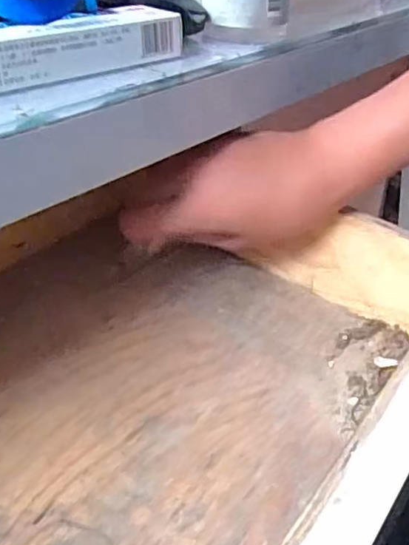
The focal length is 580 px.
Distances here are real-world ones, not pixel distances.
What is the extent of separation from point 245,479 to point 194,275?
16.7cm

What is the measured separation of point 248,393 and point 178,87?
0.585 feet

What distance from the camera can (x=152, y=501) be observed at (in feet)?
0.946

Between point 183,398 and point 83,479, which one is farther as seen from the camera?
point 183,398

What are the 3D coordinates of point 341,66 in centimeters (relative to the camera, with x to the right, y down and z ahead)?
(10.4, -15.7, 43.1)

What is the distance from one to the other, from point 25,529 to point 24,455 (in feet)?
0.131

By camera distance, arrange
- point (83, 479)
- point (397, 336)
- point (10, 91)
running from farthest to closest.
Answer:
1. point (397, 336)
2. point (83, 479)
3. point (10, 91)

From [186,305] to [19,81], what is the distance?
0.191 metres

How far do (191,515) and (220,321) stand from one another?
0.138 m

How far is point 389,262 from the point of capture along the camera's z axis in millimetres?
374

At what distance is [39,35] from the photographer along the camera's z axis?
26.1cm

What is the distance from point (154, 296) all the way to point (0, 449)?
14.1cm

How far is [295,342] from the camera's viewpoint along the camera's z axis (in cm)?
38.1

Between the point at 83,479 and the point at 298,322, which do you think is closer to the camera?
the point at 83,479

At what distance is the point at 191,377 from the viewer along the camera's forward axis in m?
0.353

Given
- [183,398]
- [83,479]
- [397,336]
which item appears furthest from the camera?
[397,336]

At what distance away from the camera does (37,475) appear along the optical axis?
0.975ft

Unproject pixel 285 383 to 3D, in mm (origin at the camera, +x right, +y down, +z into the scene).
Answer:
(49, 67, 354)

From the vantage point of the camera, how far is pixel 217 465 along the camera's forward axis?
0.307m

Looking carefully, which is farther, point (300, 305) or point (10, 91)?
point (300, 305)

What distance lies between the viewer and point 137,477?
29.9 centimetres

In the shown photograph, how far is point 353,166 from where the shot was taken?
13.55 inches

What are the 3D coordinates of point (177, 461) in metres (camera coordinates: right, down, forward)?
(-0.014, 0.097, 0.309)
